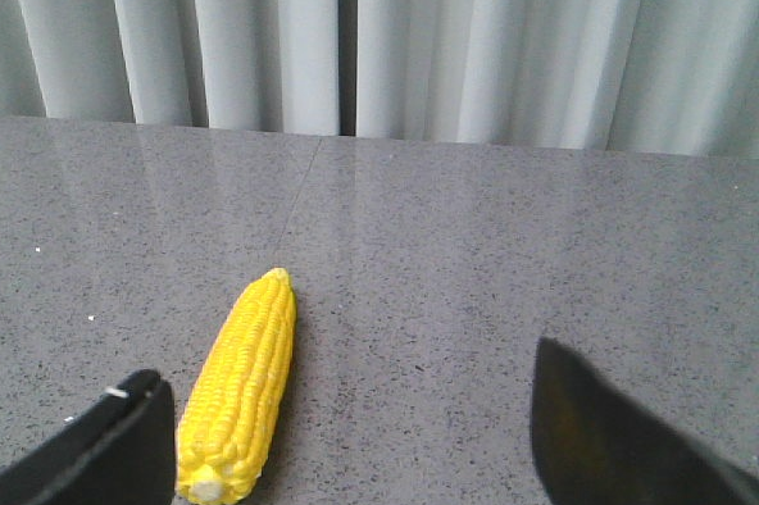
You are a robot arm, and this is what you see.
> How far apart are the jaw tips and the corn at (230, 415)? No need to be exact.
The corn at (230, 415) is 0.21 m away.
